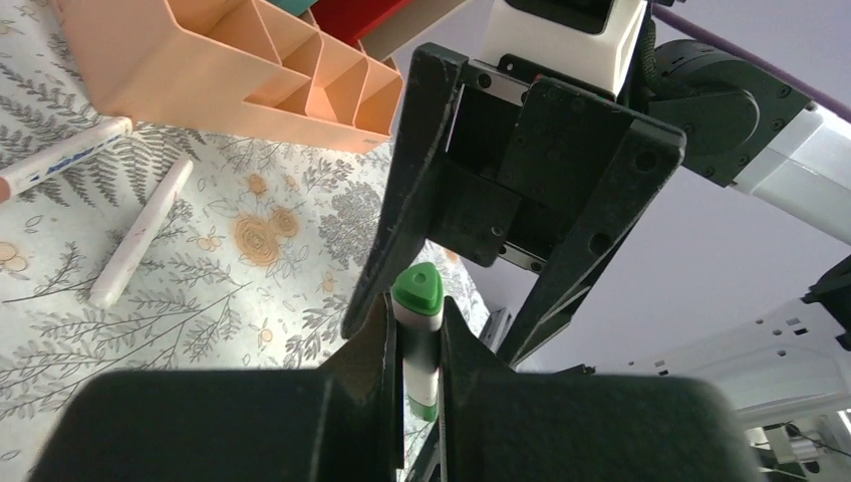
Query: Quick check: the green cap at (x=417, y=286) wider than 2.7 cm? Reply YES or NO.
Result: NO
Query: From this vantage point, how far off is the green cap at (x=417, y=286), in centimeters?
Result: Around 11.3 cm.
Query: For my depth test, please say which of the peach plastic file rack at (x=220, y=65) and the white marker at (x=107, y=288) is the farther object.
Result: The peach plastic file rack is deeper.
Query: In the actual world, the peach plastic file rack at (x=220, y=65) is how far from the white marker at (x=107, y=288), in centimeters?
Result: Straight line: 15.3 cm.
